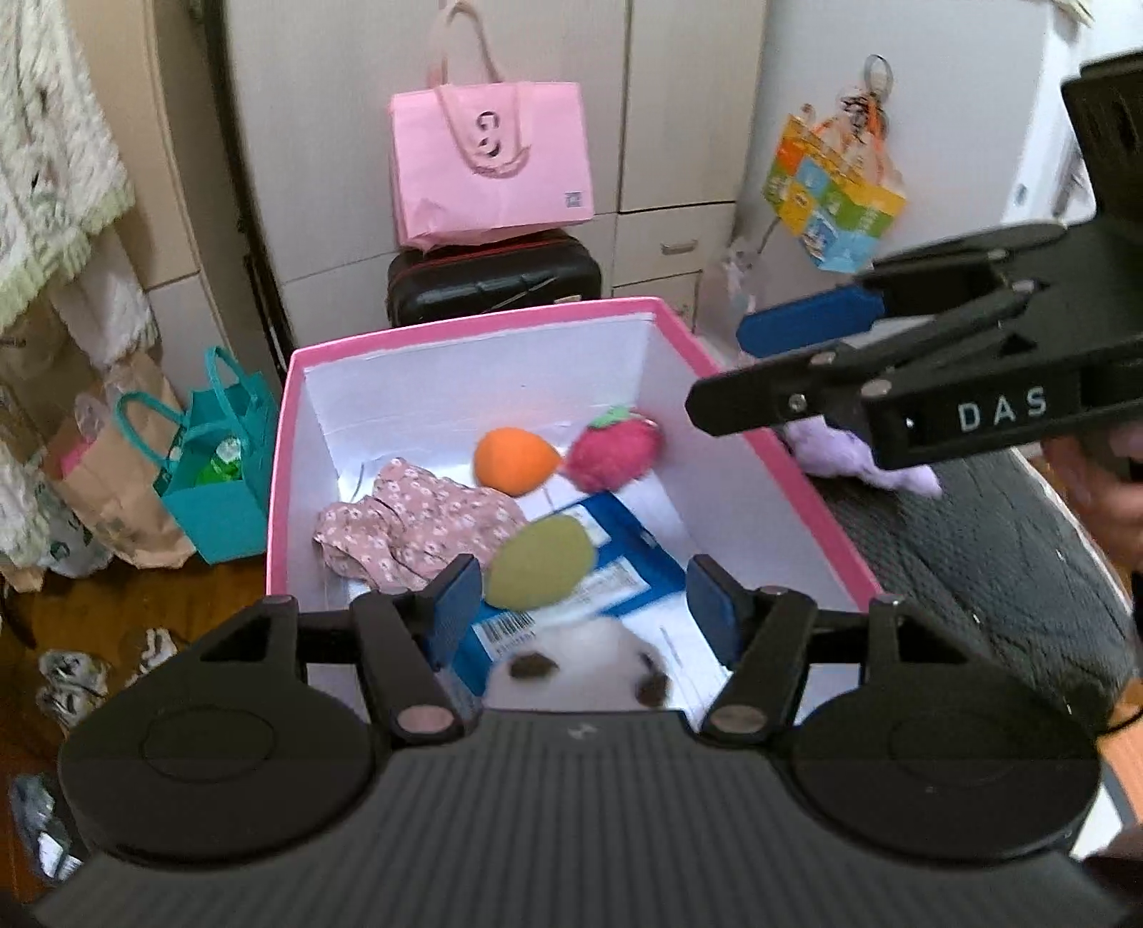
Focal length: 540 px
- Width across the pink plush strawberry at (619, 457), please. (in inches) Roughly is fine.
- roughly 2 in
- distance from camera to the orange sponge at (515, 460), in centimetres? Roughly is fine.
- roughly 30 cm
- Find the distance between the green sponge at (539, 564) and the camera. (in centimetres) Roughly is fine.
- roughly 24 cm
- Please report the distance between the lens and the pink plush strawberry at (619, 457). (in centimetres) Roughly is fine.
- roughly 30 cm
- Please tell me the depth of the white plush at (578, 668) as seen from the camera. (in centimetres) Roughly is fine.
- roughly 18 cm
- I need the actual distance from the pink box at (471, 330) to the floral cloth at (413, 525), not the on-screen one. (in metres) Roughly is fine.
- roughly 0.10 m
